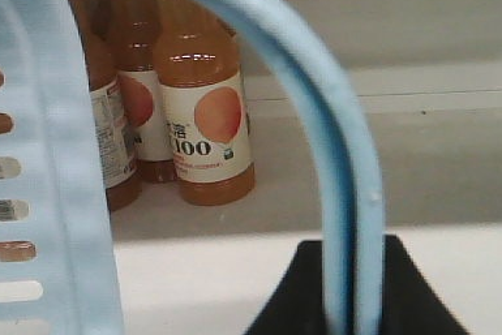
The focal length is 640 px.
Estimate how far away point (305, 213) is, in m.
0.494
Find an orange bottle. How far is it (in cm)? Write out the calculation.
Position in the image: (194, 52)
Opposite edges: (164, 99), (241, 89)
Span in the image = √((241 - 164)² + (99 - 89)²) = 78 px
Physical span ≈ 5.7 cm
Distance from the camera = focal length · physical span / span in the image = 640 · 5.7 / 78 = 46.8 cm
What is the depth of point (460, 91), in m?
0.652
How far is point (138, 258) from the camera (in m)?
0.459
